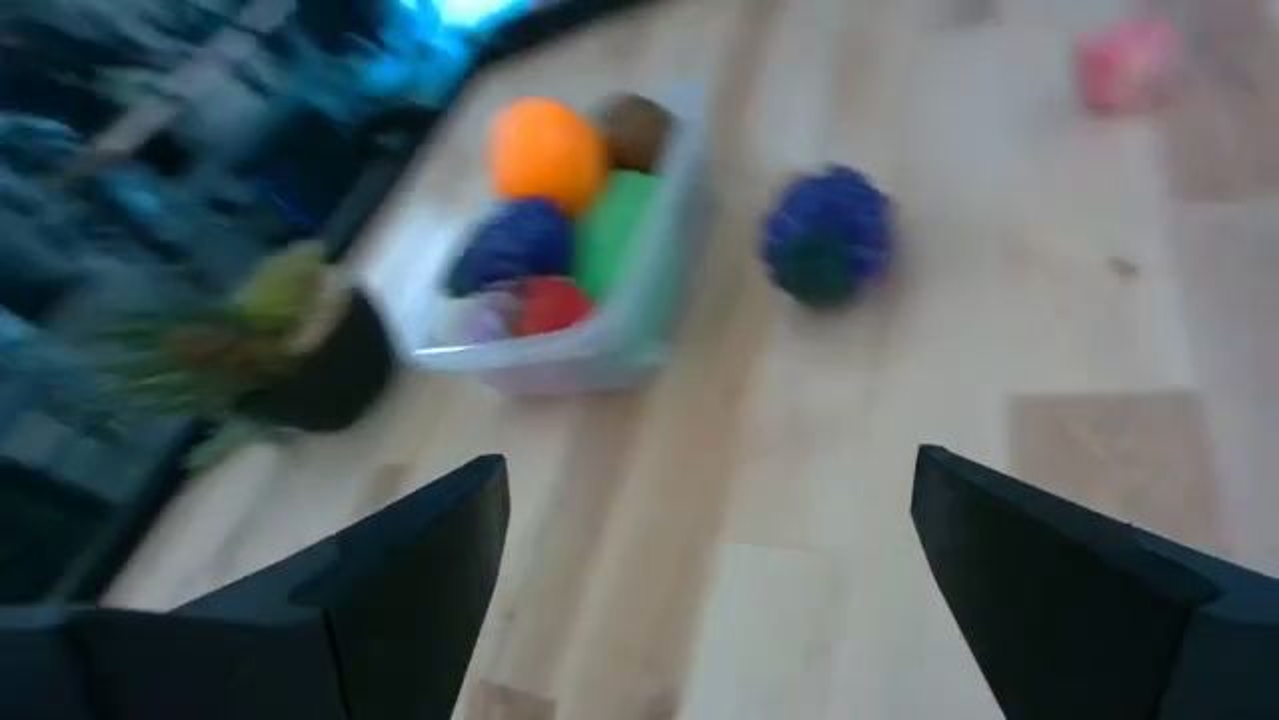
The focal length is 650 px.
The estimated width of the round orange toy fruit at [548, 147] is 0.054 meters.
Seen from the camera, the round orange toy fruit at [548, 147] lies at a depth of 0.279 meters.
